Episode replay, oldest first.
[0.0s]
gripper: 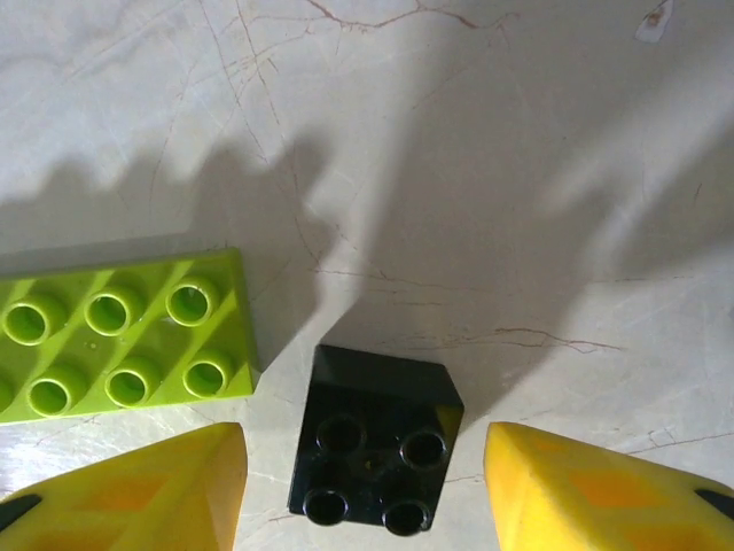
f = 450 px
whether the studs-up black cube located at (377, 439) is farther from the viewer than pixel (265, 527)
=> No.
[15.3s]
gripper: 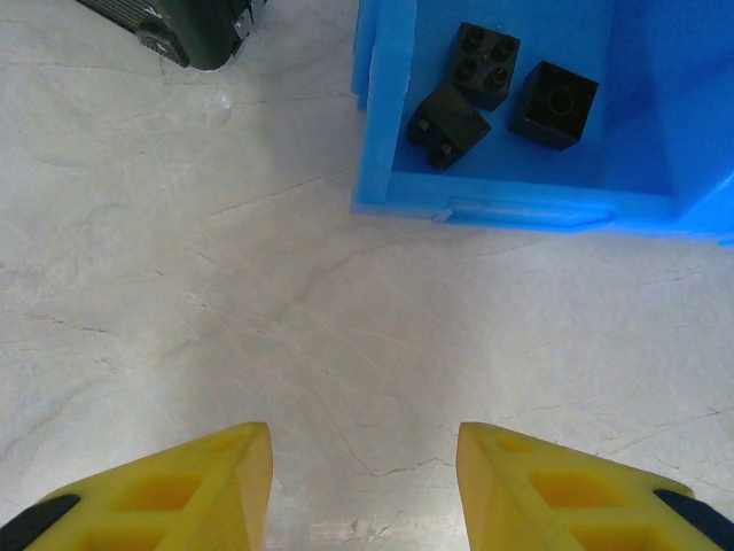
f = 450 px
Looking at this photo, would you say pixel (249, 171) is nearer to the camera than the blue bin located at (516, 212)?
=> No.
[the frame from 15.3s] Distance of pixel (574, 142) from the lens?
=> 0.22 meters.
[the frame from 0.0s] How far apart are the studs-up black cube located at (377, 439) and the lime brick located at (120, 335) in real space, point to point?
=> 0.06 meters.
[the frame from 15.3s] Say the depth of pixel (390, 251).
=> 0.24 meters.
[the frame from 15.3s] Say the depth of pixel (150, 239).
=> 0.23 meters.
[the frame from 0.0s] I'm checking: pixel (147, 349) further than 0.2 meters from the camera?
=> No.
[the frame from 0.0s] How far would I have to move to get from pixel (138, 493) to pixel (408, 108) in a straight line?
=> 0.09 meters.
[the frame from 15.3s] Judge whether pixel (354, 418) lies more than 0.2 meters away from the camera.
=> Yes.
